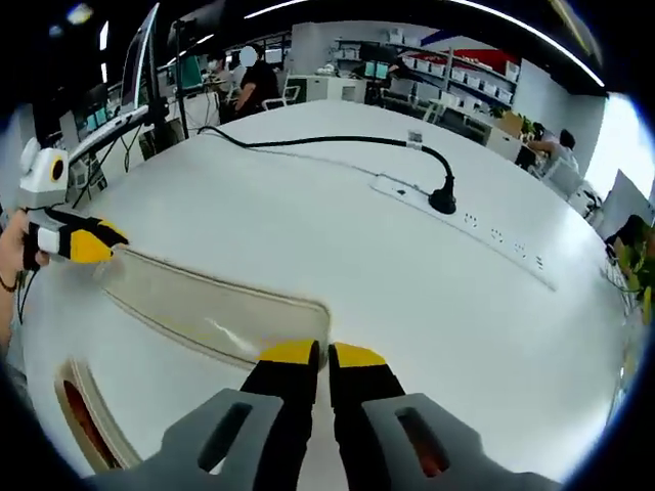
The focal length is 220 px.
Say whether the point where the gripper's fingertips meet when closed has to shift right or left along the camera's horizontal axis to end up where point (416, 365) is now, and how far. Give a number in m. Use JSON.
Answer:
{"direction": "right", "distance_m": 0.047}

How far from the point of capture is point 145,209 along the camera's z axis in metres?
0.208

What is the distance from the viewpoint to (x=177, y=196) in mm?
225

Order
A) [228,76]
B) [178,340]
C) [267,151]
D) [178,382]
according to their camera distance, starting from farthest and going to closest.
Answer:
[228,76]
[267,151]
[178,340]
[178,382]

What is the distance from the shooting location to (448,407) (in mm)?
90

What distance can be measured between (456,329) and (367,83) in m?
4.032

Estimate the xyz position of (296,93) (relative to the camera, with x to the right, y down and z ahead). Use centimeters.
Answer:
(-41.9, -220.7, 258.5)

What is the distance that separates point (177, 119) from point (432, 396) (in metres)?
1.916

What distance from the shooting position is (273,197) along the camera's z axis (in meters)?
0.226

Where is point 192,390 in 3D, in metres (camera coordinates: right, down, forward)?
(-0.081, 0.089, 0.091)

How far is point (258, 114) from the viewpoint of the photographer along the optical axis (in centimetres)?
52.4

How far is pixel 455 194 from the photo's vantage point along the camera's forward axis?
0.864 feet

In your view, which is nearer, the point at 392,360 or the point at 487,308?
the point at 392,360

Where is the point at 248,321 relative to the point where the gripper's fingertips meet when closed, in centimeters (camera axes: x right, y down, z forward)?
(-6.1, -0.5, 0.1)

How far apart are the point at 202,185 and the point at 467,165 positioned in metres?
0.485

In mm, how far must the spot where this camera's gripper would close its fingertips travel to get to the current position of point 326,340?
11

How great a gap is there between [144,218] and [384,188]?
0.300m

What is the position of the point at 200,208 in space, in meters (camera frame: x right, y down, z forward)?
(-0.139, -0.040, 0.210)

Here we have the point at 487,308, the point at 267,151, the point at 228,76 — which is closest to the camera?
the point at 487,308

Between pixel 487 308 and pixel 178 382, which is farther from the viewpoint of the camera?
pixel 487 308

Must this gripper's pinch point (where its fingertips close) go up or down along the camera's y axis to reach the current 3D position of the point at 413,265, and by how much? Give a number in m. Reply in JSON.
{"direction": "up", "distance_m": 0.038}

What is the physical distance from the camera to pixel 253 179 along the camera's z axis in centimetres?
25.2

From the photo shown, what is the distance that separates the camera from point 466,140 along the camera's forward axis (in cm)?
54.0

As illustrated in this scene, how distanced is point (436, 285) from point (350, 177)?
0.171 metres

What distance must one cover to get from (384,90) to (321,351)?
4.306m

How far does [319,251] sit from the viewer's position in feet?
0.579

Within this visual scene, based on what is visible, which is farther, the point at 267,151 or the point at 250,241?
the point at 267,151
